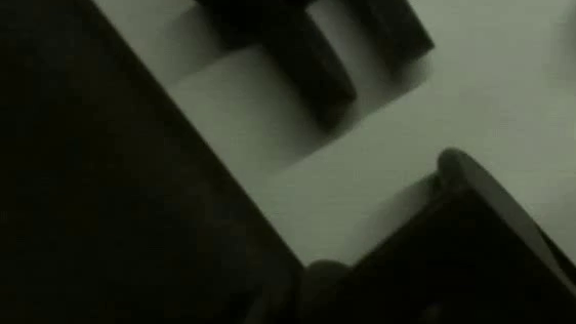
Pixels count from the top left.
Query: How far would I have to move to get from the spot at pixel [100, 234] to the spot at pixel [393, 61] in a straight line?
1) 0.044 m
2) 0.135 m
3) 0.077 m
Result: 3
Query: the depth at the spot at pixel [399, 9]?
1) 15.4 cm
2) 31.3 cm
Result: 1
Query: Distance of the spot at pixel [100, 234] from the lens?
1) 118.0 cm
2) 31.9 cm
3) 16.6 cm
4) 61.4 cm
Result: 3
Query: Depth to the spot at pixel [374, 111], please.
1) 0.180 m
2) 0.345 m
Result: 1
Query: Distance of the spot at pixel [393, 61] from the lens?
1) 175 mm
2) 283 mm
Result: 1
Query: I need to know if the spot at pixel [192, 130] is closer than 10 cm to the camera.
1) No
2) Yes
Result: 1
